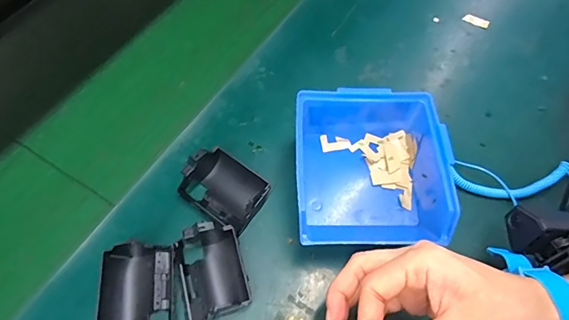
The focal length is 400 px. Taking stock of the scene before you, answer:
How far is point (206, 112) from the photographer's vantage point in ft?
1.365

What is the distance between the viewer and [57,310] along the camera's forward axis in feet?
1.051

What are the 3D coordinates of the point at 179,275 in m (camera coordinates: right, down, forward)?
(-0.087, 0.095, 0.333)

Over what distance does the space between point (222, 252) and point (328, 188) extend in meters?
0.115

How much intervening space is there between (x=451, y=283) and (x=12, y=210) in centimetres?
38.1

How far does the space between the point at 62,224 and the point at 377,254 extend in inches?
11.30

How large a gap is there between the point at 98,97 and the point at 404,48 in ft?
1.167

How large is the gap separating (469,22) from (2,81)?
0.589 metres

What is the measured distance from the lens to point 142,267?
13.16 inches

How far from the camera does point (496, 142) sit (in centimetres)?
41.7

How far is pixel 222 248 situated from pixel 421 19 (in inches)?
14.74

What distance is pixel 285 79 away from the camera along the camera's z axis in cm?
44.7

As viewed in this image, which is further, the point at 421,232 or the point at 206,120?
the point at 206,120

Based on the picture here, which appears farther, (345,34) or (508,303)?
(345,34)

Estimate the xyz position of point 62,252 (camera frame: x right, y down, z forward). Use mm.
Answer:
(-199, 83, 360)

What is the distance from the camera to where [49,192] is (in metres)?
0.385

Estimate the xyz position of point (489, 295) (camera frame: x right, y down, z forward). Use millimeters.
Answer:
(120, 79, 235)

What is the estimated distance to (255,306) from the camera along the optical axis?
13.07 inches

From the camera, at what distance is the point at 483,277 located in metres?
0.242

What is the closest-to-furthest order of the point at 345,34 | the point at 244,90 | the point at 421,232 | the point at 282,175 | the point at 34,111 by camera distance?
the point at 421,232 < the point at 282,175 < the point at 244,90 < the point at 345,34 < the point at 34,111

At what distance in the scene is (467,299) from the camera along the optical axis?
0.235 metres

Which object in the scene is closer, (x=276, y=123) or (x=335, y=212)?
(x=335, y=212)

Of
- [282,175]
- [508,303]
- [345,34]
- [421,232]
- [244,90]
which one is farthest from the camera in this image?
[345,34]
